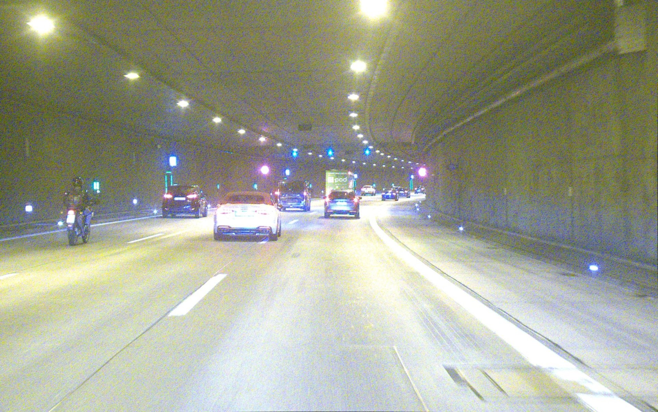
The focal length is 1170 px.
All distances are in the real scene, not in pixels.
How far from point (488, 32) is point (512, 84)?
17.3 ft

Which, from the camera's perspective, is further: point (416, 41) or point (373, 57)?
point (373, 57)

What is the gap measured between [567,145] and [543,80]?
12.3ft

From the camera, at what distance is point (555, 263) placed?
2406 centimetres

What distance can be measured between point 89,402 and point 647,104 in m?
14.7

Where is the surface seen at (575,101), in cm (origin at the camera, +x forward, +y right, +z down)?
(2704, 572, -229)

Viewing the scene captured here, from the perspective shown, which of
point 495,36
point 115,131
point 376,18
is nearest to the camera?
point 376,18

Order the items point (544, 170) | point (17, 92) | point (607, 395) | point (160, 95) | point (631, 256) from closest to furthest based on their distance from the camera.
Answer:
point (607, 395) → point (631, 256) → point (544, 170) → point (17, 92) → point (160, 95)

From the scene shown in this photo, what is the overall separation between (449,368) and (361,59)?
929 inches

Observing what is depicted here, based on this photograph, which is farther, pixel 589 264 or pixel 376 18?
pixel 376 18

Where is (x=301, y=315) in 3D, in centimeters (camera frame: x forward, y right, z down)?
(1389, -30, 134)

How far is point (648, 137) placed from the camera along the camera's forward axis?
20728mm

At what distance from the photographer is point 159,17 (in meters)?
24.3

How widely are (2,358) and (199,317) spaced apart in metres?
3.77

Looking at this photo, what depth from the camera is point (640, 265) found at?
2150 centimetres

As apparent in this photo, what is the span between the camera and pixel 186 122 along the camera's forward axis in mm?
62740

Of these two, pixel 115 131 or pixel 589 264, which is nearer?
pixel 589 264

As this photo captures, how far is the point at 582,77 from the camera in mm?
25825

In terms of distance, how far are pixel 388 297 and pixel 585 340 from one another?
4933 millimetres

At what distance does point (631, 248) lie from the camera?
22192mm

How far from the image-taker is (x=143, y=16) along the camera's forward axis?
24.1 meters

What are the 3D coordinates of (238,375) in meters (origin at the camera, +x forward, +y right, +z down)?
(9.42, -0.71, 1.38)

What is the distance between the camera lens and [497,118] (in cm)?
4077
